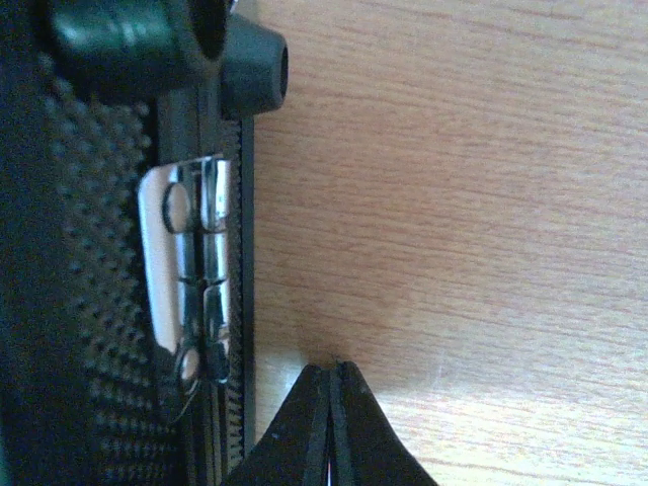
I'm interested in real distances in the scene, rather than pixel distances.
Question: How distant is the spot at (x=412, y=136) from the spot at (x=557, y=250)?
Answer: Looks like 3.9 cm.

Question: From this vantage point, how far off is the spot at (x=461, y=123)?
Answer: Looks like 7.7 cm.

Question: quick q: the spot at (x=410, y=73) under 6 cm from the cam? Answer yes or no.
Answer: no

